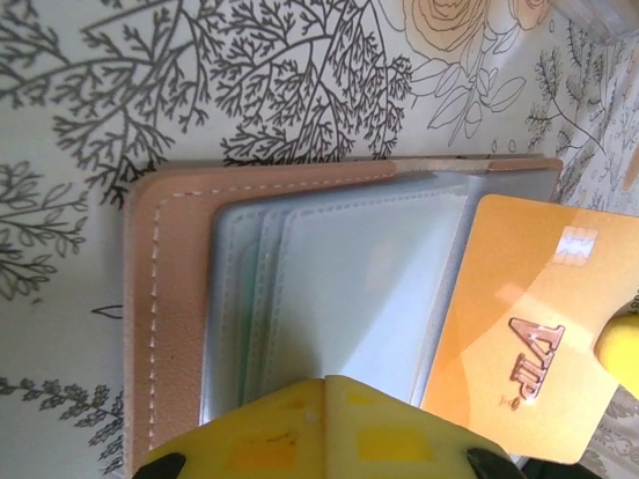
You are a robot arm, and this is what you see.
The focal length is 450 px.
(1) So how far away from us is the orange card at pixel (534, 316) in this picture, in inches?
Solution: 5 in
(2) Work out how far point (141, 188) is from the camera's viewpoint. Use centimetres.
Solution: 6 cm
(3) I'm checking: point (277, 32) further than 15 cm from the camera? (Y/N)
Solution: N
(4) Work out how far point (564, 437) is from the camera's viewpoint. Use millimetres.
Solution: 139 mm
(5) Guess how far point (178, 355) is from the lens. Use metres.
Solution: 0.07 m
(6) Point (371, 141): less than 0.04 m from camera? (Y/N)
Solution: N
